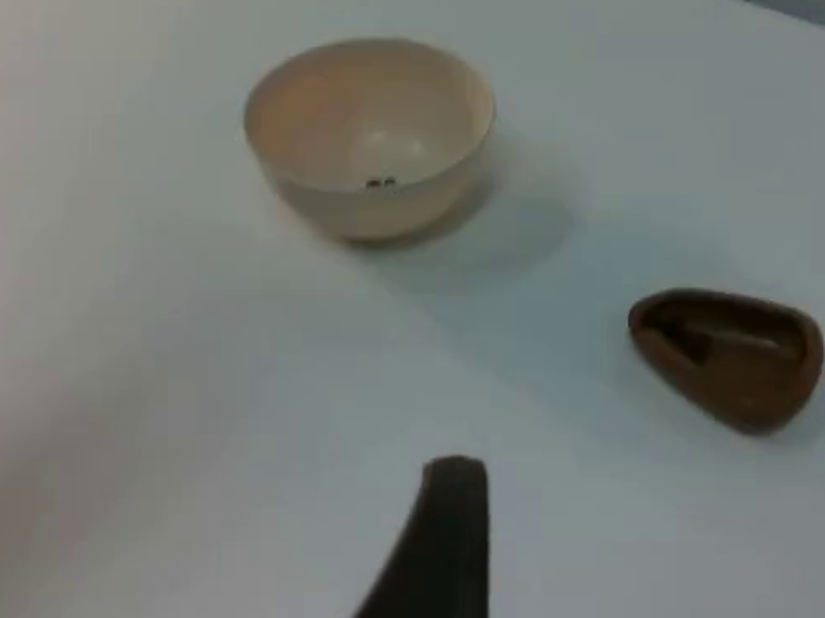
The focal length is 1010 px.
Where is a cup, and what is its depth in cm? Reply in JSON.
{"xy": [728, 354], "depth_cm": 52.1}
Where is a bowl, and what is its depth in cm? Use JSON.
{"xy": [339, 121], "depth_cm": 64.5}
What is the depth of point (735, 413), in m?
0.487
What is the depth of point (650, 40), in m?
0.751
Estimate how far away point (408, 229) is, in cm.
57.2
